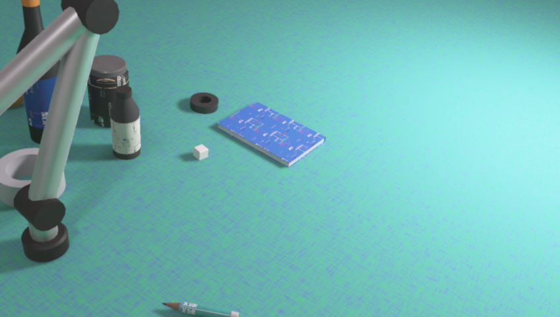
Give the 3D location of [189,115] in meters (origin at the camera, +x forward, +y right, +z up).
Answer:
(1.296, -0.208, 0.097)

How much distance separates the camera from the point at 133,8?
1.732 meters

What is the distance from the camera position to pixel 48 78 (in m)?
1.068

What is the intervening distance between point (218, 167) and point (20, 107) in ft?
1.535

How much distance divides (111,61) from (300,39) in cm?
67.9

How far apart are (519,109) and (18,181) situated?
1219 millimetres

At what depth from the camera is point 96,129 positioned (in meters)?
1.211

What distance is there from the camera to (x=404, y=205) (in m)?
1.132

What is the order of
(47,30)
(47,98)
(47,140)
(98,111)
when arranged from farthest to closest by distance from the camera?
(98,111)
(47,98)
(47,140)
(47,30)

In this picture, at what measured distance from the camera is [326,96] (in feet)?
4.725

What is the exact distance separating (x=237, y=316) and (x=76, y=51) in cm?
44.6

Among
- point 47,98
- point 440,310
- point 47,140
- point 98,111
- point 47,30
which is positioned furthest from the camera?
point 98,111

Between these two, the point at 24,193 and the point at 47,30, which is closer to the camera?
the point at 47,30

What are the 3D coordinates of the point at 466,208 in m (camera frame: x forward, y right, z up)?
(1.147, 0.377, -0.101)

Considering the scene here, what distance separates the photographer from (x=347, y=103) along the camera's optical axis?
4.678 feet

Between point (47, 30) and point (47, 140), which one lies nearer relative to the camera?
point (47, 30)

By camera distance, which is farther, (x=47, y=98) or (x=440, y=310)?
(x=47, y=98)

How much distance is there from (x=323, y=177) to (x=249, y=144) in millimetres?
179

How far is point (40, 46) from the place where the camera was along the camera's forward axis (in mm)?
751

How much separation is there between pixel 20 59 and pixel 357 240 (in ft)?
2.063

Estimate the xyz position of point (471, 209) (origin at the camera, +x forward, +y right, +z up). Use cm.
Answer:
(114.7, 38.7, -10.2)

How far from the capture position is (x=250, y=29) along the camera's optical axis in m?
1.710

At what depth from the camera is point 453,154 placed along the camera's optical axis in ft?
4.255
